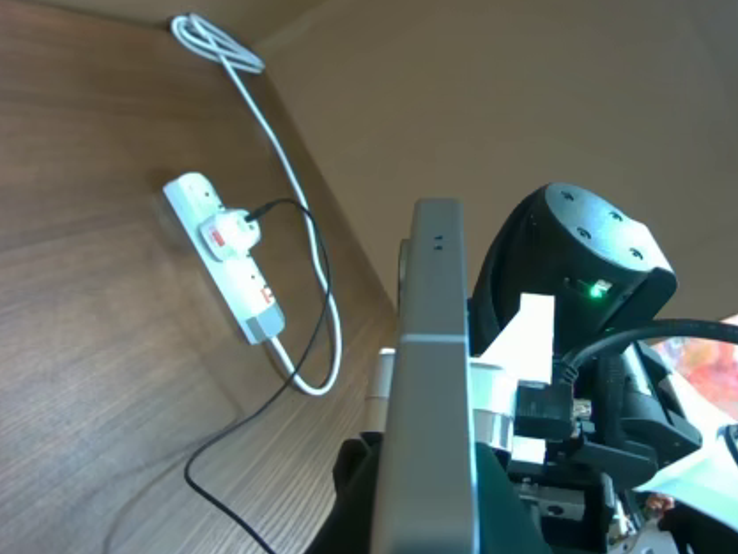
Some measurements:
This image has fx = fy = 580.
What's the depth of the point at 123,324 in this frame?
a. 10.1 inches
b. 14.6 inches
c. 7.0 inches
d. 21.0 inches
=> d.
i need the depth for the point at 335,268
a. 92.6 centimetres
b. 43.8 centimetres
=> a.
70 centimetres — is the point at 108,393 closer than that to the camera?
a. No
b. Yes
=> b.
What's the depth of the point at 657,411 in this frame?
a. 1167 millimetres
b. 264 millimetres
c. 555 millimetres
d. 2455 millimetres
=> b.
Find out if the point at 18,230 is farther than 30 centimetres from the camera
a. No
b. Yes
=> b.
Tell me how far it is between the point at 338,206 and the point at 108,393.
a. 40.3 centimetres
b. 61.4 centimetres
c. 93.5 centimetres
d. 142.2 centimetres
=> b.
